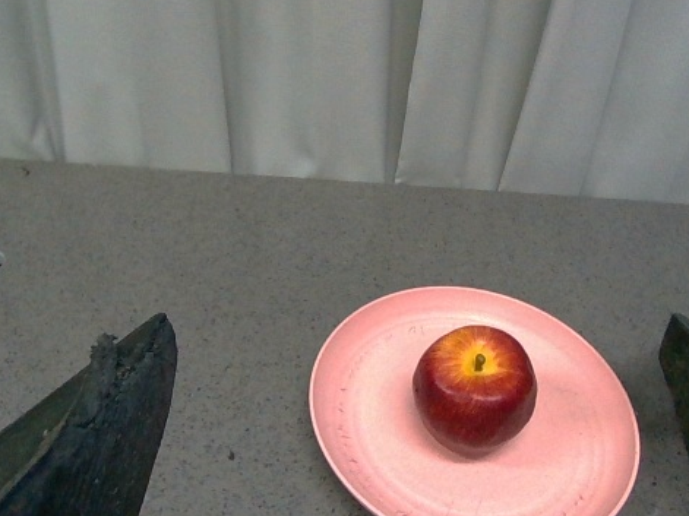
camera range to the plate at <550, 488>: 37.9 cm.
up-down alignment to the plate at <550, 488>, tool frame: Down by 27.1 cm.
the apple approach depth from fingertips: 18.5 cm.
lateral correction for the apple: Right.
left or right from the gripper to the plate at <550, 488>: Right.
